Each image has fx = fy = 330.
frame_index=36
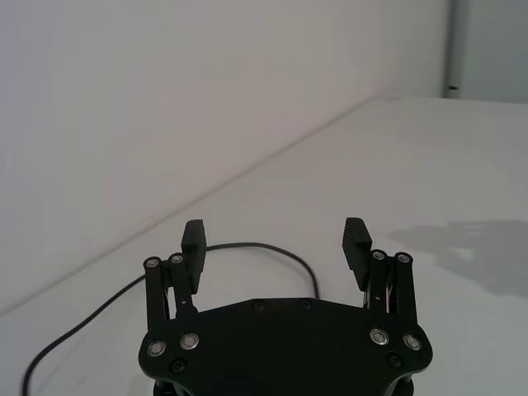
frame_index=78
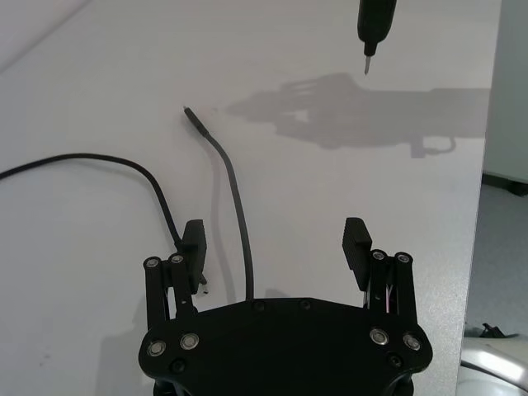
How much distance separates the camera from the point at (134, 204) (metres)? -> about 0.257 m
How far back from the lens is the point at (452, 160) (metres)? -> about 0.266 m
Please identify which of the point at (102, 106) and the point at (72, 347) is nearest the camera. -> the point at (72, 347)
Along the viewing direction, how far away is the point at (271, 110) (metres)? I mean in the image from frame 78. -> about 0.312 m
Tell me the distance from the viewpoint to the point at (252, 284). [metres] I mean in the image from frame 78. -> about 0.218 m
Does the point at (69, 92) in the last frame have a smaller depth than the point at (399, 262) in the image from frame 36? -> no
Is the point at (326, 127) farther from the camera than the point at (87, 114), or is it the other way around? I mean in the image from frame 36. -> the point at (326, 127)
